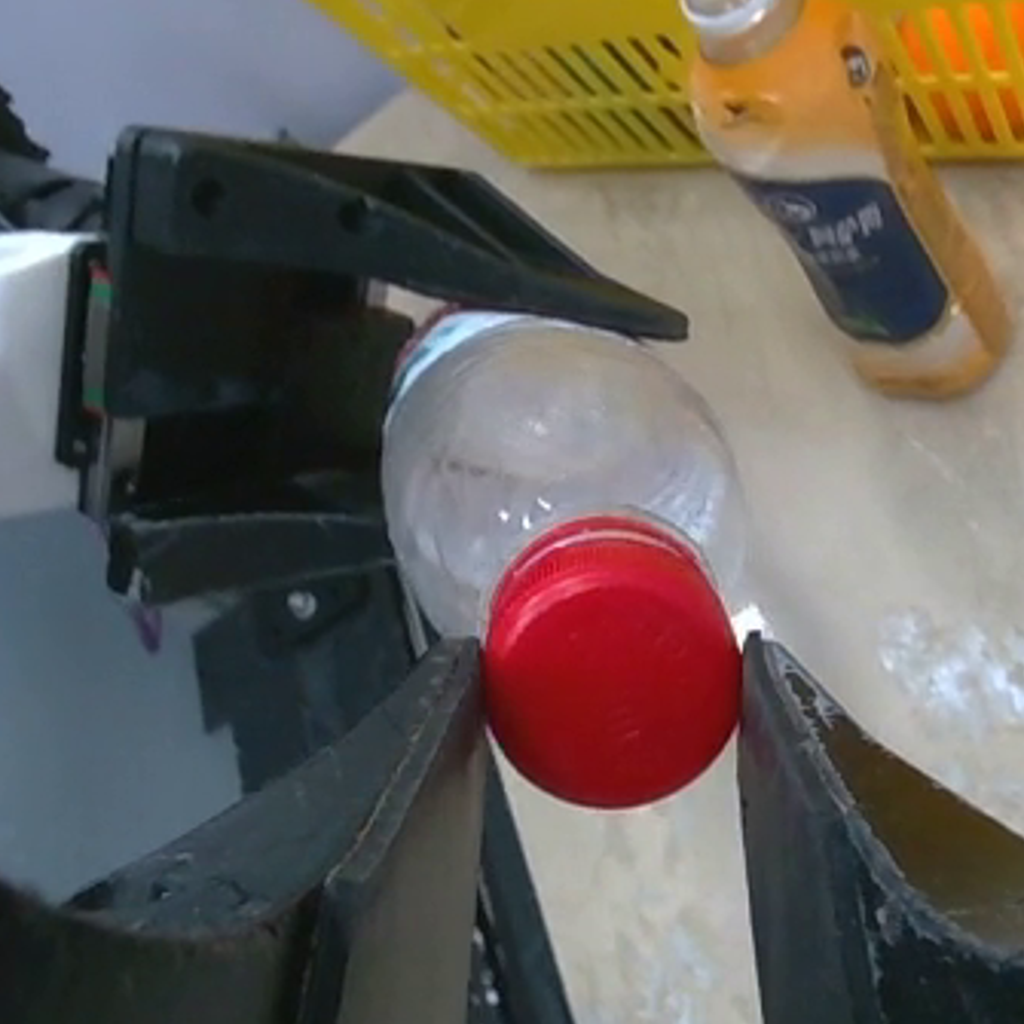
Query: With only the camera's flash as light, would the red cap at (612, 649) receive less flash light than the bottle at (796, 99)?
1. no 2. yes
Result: 1
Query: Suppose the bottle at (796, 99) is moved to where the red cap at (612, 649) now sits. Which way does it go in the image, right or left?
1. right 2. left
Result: 2
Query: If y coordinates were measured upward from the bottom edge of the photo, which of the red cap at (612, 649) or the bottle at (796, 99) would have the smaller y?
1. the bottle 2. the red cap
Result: 2
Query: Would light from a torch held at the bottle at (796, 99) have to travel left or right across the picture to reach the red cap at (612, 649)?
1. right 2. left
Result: 2
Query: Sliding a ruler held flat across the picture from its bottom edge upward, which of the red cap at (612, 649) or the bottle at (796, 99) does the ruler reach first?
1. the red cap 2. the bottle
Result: 1
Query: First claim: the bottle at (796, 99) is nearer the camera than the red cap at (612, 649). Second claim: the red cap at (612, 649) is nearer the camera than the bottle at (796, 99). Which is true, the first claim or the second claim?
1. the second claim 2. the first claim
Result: 1
